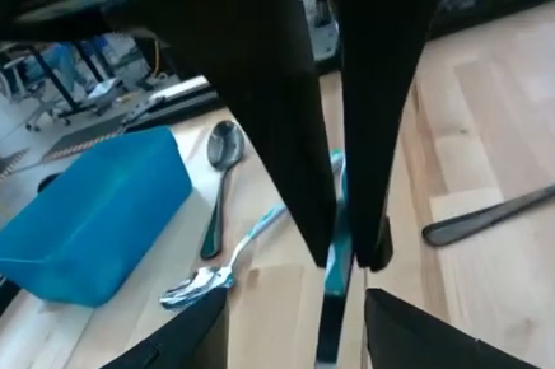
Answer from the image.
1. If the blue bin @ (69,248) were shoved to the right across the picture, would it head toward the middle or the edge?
The middle
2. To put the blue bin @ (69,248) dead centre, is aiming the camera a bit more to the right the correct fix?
No
